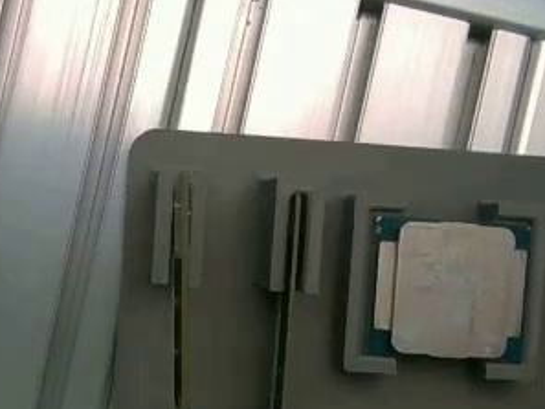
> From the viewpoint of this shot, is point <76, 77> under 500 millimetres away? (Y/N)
Y
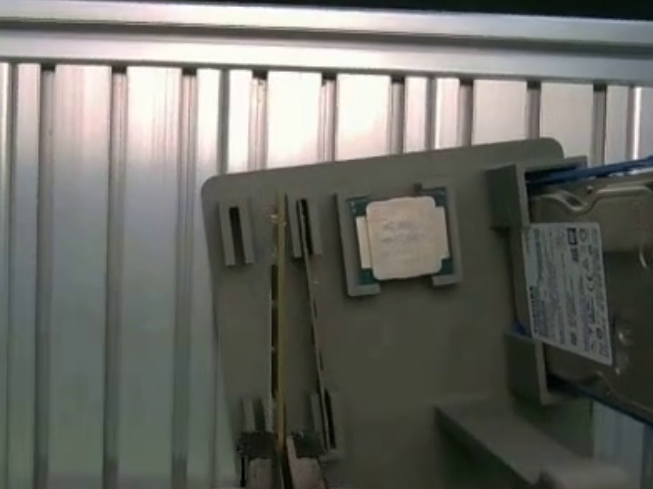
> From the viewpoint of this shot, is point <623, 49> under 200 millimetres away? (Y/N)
N
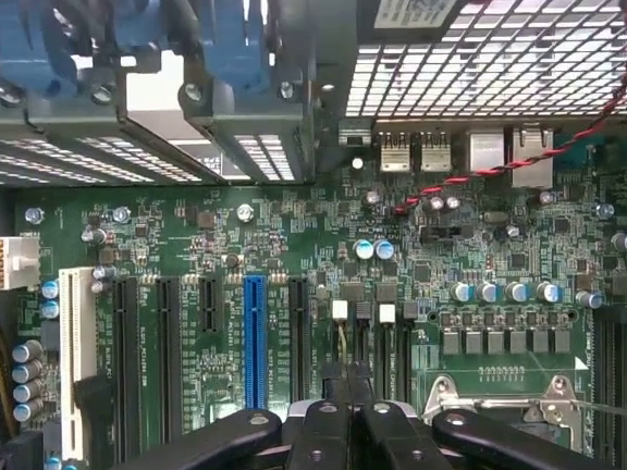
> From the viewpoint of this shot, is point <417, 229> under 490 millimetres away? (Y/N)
Y
